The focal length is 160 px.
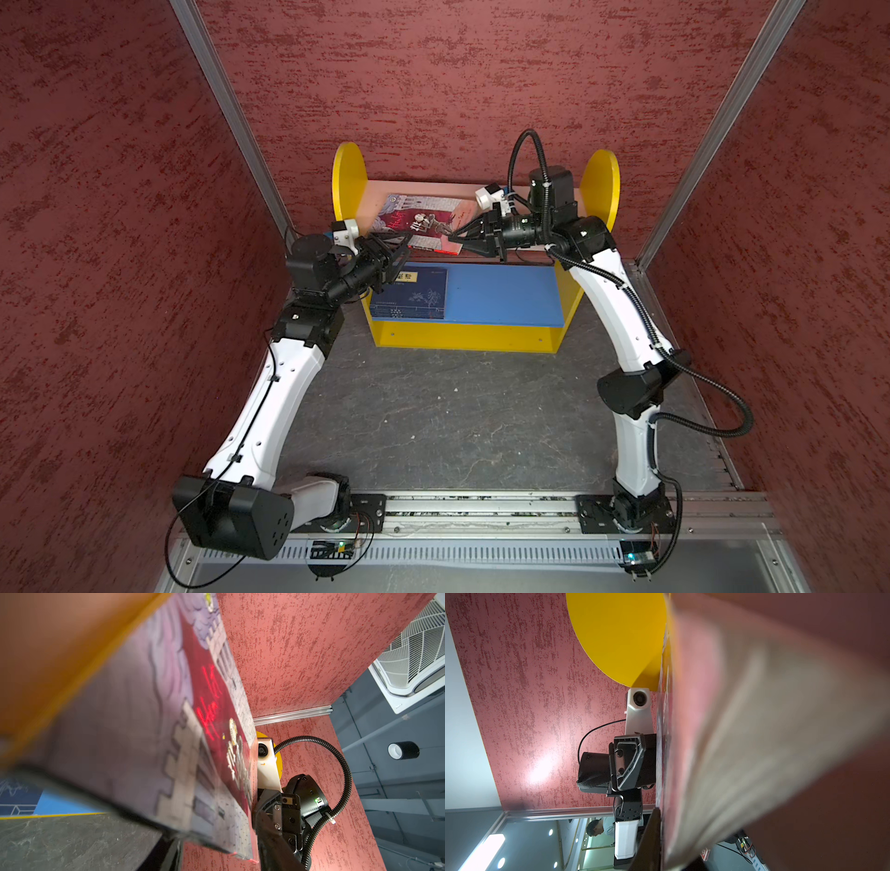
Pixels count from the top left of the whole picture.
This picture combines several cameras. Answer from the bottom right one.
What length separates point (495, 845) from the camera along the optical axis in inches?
22.40

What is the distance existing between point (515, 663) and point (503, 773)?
419mm

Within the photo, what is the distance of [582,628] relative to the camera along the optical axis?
212mm

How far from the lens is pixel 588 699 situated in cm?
57.9

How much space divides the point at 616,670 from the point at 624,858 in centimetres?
44.2

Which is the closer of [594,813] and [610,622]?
[610,622]

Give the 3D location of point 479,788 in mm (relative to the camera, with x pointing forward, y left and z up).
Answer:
(641, 758, -232)

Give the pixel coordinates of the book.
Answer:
(757, 737)

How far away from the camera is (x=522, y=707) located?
543 mm

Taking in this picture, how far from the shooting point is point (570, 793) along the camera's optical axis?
725mm

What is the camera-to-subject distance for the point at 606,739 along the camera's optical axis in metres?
0.656

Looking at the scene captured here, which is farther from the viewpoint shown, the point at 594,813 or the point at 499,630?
the point at 594,813

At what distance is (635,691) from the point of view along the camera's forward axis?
246 millimetres

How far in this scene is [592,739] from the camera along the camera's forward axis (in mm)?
643

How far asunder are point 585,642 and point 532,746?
58.3 cm

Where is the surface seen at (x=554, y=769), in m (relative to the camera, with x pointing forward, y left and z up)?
(0.659, 0.466, -0.161)

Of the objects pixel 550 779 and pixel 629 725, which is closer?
pixel 629 725

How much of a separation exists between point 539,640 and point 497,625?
0.103m
